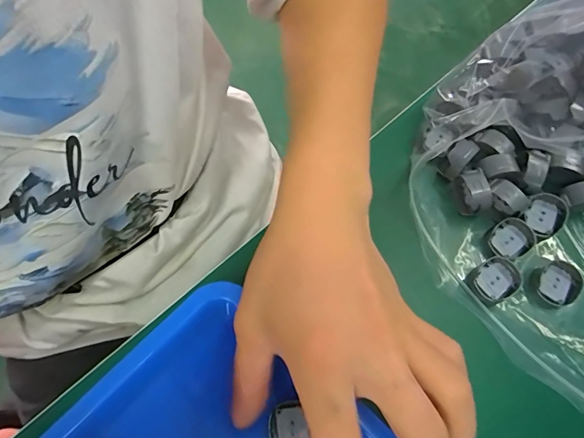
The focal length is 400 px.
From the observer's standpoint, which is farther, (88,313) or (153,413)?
(88,313)

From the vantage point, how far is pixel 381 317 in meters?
0.185

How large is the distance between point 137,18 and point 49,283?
0.595 feet

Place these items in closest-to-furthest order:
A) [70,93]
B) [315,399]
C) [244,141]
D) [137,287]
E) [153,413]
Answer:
[315,399], [70,93], [153,413], [137,287], [244,141]

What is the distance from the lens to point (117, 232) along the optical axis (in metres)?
0.301

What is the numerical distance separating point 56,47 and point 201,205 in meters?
0.191

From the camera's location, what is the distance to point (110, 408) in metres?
0.217

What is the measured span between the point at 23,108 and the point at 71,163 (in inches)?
1.52

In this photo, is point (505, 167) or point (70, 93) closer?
point (70, 93)

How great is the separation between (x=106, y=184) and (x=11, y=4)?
0.115 meters

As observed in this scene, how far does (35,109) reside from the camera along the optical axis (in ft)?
0.649

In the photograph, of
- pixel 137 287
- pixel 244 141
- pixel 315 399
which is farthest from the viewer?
pixel 244 141

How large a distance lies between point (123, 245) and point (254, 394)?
0.551 ft

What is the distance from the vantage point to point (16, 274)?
264mm

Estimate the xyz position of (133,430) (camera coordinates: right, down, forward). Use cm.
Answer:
(-8.4, 11.2, 21.7)

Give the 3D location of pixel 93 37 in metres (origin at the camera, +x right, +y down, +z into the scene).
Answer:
(-0.090, -0.082, 0.188)

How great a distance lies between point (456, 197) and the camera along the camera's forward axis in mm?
276

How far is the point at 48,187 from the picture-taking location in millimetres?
232

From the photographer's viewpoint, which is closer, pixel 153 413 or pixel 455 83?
pixel 153 413

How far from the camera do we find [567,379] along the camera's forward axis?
0.218 metres

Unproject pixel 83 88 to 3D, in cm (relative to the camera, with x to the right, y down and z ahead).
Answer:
(-10.0, -6.3, 20.0)

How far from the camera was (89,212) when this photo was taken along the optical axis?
10.11 inches

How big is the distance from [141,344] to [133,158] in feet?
0.384
